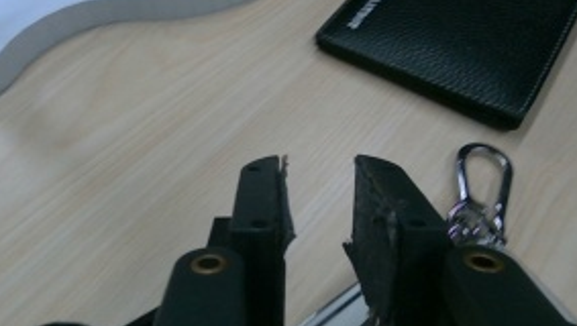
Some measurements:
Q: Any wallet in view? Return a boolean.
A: true
